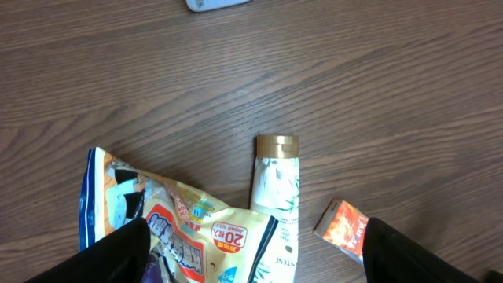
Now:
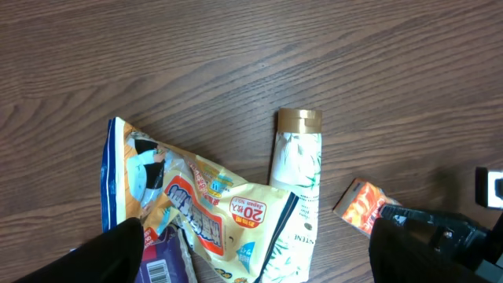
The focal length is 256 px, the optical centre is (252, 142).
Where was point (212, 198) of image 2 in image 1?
[194, 224]
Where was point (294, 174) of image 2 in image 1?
[273, 198]
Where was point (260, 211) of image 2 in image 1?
[241, 236]
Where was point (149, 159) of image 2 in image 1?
[129, 189]
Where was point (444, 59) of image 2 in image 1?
[409, 85]
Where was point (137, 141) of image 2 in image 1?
[117, 170]
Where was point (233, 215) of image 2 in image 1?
[215, 240]
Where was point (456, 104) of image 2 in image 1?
[422, 125]
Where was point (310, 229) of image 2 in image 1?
[290, 251]
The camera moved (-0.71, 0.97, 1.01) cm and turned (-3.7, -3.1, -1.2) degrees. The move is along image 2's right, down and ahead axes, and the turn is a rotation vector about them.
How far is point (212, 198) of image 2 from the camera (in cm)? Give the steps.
Same point in image 1: (194, 224)
Lens distortion: small
Without the rotation = (194, 224) rotated by (3.7, 3.1, 1.2) degrees = (208, 204)
Disparity in y = 204 - 198 = 6 px, too small to triangulate
Depth by eye ≈ 28.3 cm
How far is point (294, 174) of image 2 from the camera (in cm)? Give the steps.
Same point in image 1: (273, 198)
Lens distortion: small
Without the rotation = (273, 198) rotated by (3.7, 3.1, 1.2) degrees = (286, 182)
Disparity in x = 286 - 294 = -8 px, too small to triangulate
Depth by eye ≈ 27.3 cm
